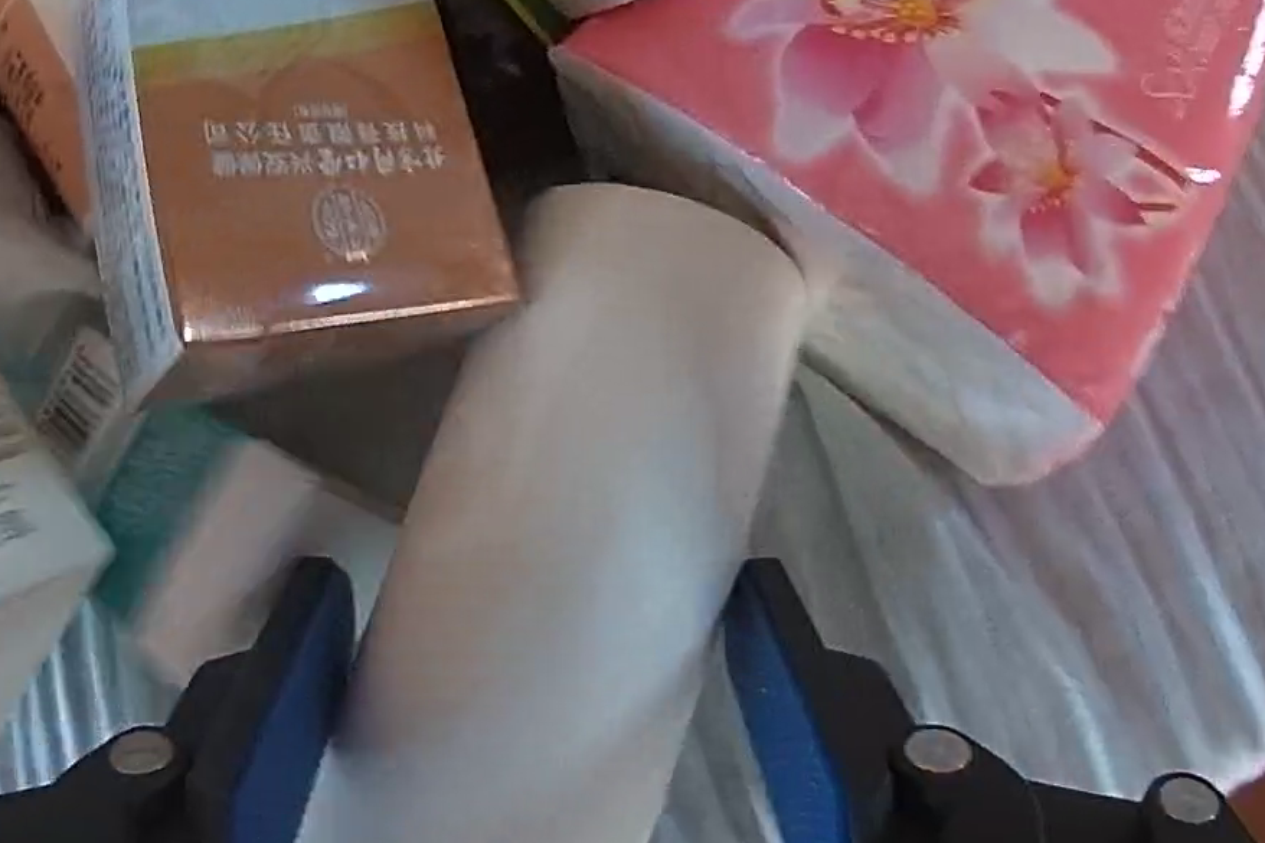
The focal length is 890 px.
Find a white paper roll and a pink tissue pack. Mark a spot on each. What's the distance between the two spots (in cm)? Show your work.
White paper roll: at (569, 548), depth ≈ 9.7 cm
Pink tissue pack: at (977, 54), depth ≈ 9.9 cm
Offset across the image ≈ 7.9 cm
Depth offset = 9.9 - 9.7 = 0.2 cm
Straight-line distance = sqrt(offset across the image^2 + depth offset^2) = sqrt(7.9^2 + 0.2^2) = 7.9 cm
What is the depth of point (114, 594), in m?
0.113
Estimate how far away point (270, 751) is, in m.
0.077
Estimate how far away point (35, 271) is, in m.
0.126
